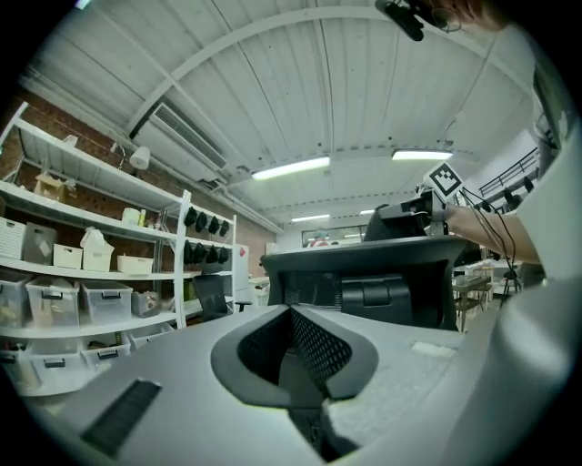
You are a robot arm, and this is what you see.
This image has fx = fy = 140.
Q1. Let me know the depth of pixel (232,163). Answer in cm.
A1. 230.4 cm

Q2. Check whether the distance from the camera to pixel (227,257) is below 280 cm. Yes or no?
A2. yes

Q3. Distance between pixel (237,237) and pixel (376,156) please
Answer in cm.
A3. 359.1 cm

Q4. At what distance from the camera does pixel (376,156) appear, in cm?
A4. 194.0 cm

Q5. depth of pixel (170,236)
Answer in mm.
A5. 1213 mm

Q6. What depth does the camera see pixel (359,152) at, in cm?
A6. 202.7 cm

